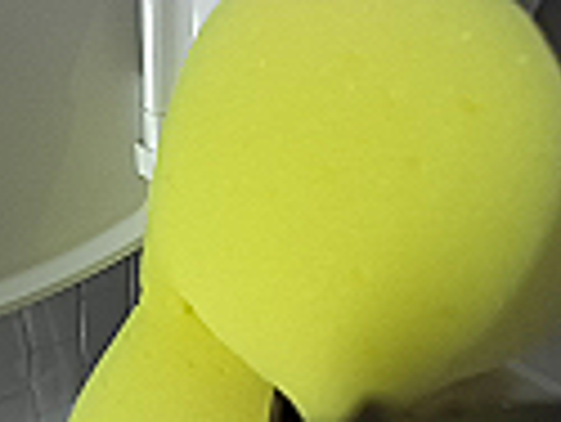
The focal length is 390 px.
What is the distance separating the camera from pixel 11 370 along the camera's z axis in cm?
57.8

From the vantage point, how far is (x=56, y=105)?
0.193 meters

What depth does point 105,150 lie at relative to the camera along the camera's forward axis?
21.4 centimetres

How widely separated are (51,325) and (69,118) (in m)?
0.521

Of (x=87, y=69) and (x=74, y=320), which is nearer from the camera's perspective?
(x=87, y=69)

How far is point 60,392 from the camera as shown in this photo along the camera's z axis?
66.7 centimetres

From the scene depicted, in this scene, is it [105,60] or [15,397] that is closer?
[105,60]

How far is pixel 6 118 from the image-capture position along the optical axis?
0.185 m

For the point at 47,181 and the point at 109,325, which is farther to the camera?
the point at 109,325

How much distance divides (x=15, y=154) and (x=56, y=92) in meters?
0.039

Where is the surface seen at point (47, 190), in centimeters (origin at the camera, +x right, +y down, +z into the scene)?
(-12.9, -1.1, 20.7)

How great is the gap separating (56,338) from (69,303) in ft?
0.233

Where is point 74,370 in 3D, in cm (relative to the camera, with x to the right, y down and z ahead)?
(-36.6, 28.3, 66.4)

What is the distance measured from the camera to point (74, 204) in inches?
8.53

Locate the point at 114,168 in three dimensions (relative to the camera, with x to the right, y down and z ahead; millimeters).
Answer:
(-96, -25, 220)

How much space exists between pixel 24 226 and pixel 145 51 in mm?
117

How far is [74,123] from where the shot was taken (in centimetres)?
20.0

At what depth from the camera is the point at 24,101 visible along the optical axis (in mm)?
185

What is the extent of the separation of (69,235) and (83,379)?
0.603 meters

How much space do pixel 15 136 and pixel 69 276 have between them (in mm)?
83

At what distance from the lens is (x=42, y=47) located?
0.180 metres
